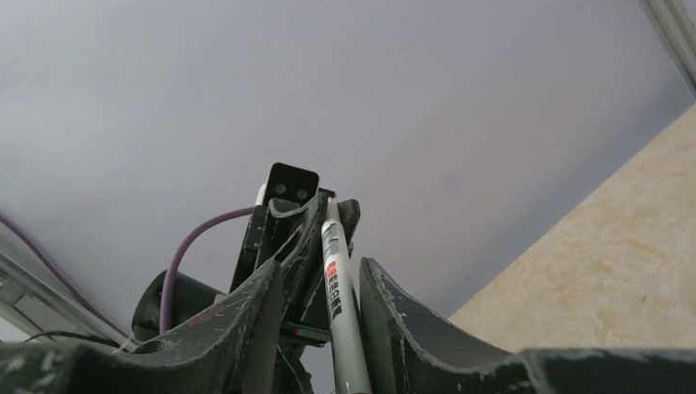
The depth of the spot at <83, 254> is 65 cm.
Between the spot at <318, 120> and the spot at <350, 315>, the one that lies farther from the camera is the spot at <318, 120>.
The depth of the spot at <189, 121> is 62 cm.
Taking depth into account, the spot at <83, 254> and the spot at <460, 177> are 64 cm apart.
